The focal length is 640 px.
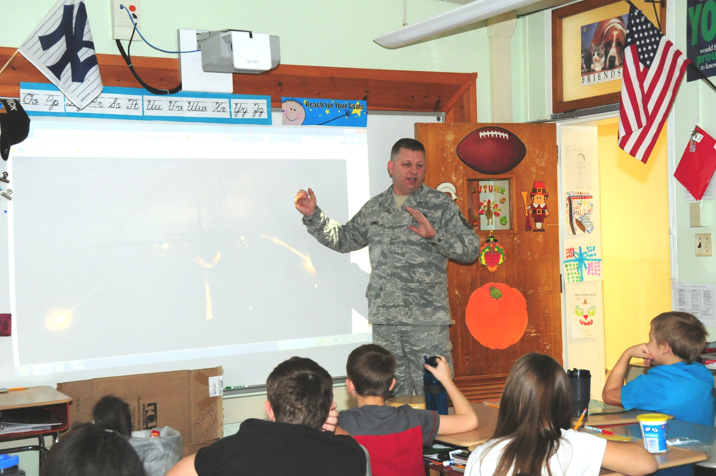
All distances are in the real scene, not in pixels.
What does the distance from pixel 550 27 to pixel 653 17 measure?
0.75 metres

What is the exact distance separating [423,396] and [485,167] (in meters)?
1.81

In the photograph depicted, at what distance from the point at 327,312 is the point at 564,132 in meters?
2.07

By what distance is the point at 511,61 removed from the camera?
4559 millimetres

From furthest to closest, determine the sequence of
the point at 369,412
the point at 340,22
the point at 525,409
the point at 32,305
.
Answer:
the point at 340,22 → the point at 32,305 → the point at 369,412 → the point at 525,409

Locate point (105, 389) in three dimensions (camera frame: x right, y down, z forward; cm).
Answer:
(-133, 80, 336)

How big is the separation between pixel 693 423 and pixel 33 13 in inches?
141

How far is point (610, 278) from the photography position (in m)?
5.92

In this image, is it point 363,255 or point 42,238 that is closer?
point 42,238

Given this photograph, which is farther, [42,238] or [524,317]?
[524,317]

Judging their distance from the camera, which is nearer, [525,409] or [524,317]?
[525,409]

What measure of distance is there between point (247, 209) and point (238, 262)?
0.32 metres

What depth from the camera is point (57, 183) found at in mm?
3404

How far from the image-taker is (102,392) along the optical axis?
3354 millimetres

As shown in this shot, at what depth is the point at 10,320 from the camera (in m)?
3.28

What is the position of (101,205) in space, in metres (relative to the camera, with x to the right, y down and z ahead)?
(-1.40, -0.18, 3.49)

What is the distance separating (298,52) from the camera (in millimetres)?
3938

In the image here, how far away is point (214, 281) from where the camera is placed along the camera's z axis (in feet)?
12.2

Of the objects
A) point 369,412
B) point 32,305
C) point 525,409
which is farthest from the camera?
point 32,305

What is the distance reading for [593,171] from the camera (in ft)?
14.8

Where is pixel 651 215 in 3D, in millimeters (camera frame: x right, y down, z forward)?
(2557, -198, 5570)

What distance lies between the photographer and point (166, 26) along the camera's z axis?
362cm

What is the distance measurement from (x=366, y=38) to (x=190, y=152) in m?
1.36
